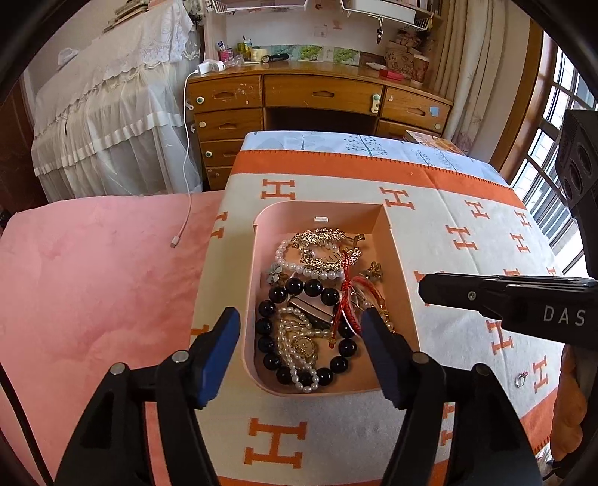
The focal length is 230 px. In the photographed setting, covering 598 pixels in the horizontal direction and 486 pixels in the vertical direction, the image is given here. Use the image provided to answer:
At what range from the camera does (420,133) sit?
733 millimetres

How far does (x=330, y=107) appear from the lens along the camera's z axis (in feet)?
2.68

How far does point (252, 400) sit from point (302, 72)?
99.7 cm

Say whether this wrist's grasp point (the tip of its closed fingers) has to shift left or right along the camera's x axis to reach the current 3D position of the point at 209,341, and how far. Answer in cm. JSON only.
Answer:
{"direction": "left", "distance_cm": 3.6}

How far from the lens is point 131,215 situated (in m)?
0.46

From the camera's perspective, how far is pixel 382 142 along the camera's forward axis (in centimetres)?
43.0

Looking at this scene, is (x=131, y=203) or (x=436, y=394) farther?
(x=131, y=203)

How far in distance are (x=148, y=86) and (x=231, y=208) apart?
0.92 metres

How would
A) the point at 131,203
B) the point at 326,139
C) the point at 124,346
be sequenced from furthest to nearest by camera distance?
the point at 131,203, the point at 326,139, the point at 124,346

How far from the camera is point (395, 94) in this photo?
2.376ft

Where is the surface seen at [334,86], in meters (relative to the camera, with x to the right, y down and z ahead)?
(0.149, -0.671, 0.740)

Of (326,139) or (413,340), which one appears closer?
(413,340)

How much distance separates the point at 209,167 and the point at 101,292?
3.006 ft

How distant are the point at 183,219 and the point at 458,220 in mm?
523

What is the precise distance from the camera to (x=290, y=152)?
37.3cm

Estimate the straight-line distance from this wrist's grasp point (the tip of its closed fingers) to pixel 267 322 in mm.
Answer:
64

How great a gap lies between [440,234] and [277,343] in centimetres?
25.3

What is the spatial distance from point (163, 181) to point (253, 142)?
907 mm

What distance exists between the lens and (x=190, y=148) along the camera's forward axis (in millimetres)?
994

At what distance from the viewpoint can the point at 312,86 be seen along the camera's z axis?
750 mm

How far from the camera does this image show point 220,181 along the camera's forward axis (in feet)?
3.80

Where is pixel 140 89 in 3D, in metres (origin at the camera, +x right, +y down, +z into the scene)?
(-0.679, -0.708, 0.623)

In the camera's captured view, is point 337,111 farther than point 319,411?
Yes

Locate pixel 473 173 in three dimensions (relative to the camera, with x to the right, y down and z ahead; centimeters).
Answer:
(40.8, -18.6, 39.4)

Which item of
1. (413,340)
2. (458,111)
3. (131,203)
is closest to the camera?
(413,340)

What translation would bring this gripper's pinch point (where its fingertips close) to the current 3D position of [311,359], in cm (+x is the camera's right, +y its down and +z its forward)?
(1.2, 5.3, 4.7)

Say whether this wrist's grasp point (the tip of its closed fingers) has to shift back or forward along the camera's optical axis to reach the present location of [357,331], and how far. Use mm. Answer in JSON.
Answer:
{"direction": "forward", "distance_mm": 33}
